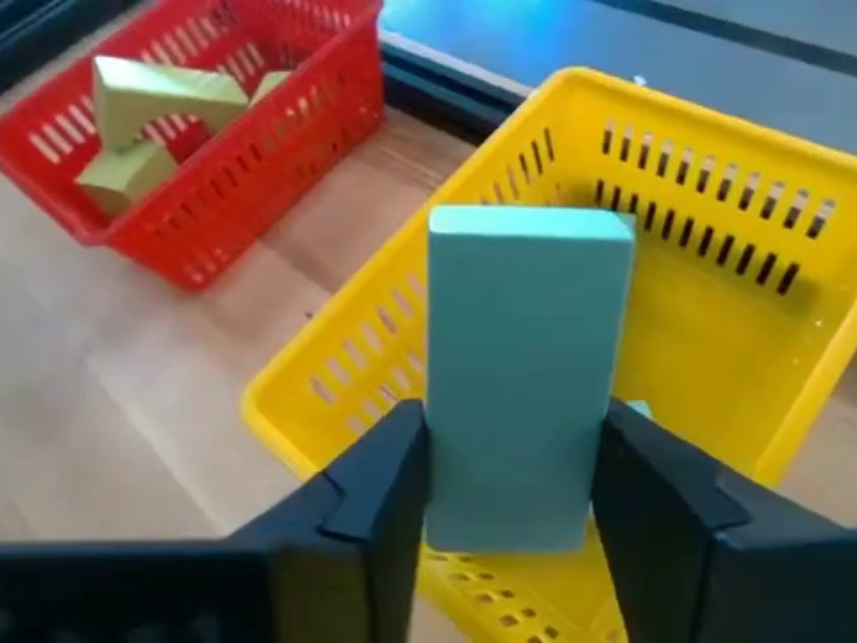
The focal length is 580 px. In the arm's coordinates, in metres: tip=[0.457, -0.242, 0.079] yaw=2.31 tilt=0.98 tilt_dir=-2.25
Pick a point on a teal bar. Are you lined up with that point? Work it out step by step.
Teal bar: pixel (529, 340)
Going straight down, the gripper lands at: (508, 422)
Gap right in the picture ≈ 0.007 m
Gap up in the picture ≈ 0.000 m
Picture right, in the arm's axes = (cos(yaw), sin(yaw)) = (cos(2.31), sin(2.31)) = (-0.674, 0.739)
Picture up, in the arm's axes = (-sin(yaw), cos(yaw)) = (-0.739, -0.674)
Move = gap right × picture right + gap up × picture up = 0.007 × (-0.674, 0.739) + 0.000 × (-0.739, -0.674) = (-0.005, 0.005) m
New position = tip + move = (0.457, -0.242) + (-0.005, 0.005) = (0.452, -0.237) m
Distance to move = √((-0.005)² + 0.005²) = 0.007 m
Lined up (within 0.02 m)? 0.007 < 0.02, so yes
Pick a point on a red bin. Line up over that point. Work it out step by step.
Red bin: pixel (256, 133)
Going straight down, the gripper lands at: (508, 422)
Gap right in the picture ≈ -0.095 m
Gap up in the picture ≈ 0.141 m
Picture right, in the arm's axes = (cos(yaw), sin(yaw)) = (cos(2.31), sin(2.31)) = (-0.674, 0.739)
Picture up, in the arm's axes = (-sin(yaw), cos(yaw)) = (-0.739, -0.674)
Move = gap right × picture right + gap up × picture up = -0.095 × (-0.674, 0.739) + 0.141 × (-0.739, -0.674) = (-0.040, -0.165) m
New position = tip + move = (0.457, -0.242) + (-0.040, -0.165) = (0.417, -0.407) m
Distance to move = √((-0.040)² + (-0.165)²) = 0.170 m
Lined up already (within 0.02 m)? 0.170 ≥ 0.02, so no
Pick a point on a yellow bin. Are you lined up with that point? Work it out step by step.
Yellow bin: pixel (798, 233)
Going straight down, the gripper lands at: (508, 422)
Gap right in the picture ≈ 0.085 m
Gap up in the picture ≈ 0.073 m
Picture right, in the arm's axes = (cos(yaw), sin(yaw)) = (cos(2.31), sin(2.31)) = (-0.674, 0.739)
Picture up, in the arm's axes = (-sin(yaw), cos(yaw)) = (-0.739, -0.674)
Move = gap right × picture right + gap up × picture up = 0.085 × (-0.674, 0.739) + 0.073 × (-0.739, -0.674) = (-0.111, 0.014) m
New position = tip + move = (0.457, -0.242) + (-0.111, 0.014) = (0.346, -0.228) m
Distance to move = √((-0.111)² + 0.014²) = 0.112 m
Lined up (within 0.02 m)? 0.112 ≥ 0.02, so no
